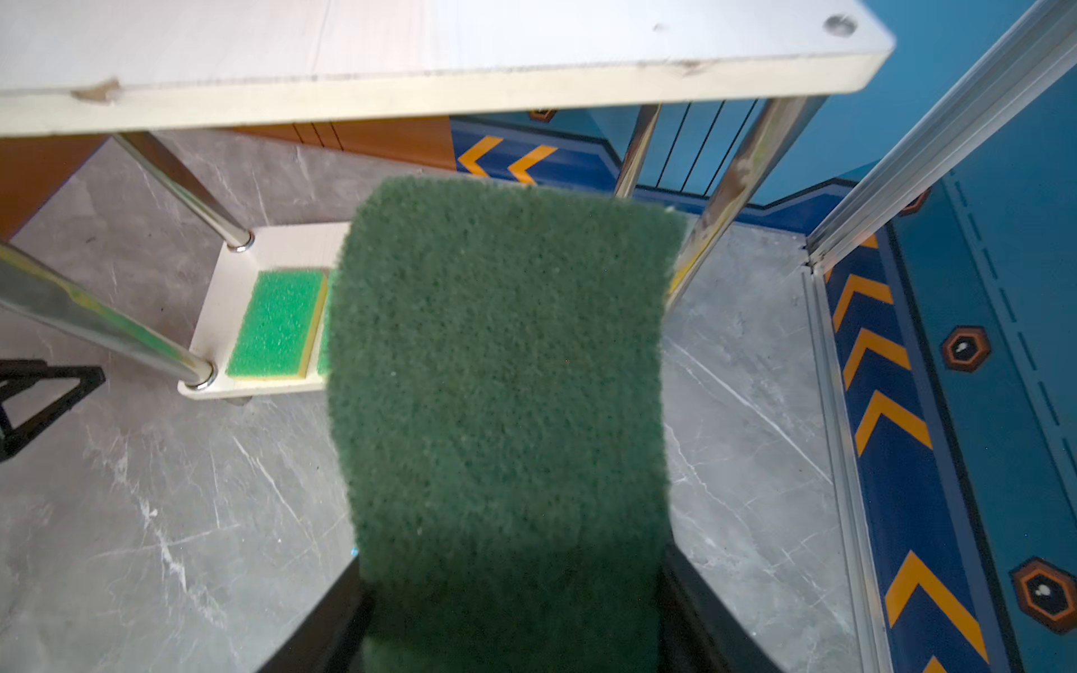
Would a left-to-right scan of this photo reach the dark-green sponge at [499, 293] before the green-topped sponge at [274, 342]?

no

A robot ignoring depth compares the image sizes of the dark-green sponge at [499, 293] and the green-topped sponge at [274, 342]. Would it underestimate or overestimate the true size of the green-topped sponge at [274, 342] relative to the dark-green sponge at [499, 293]?

underestimate

To slide the green-topped sponge at [274, 342] horizontally in the image until it touches the dark-green sponge at [499, 293], which way does the green-topped sponge at [274, 342] move, left or right?

right

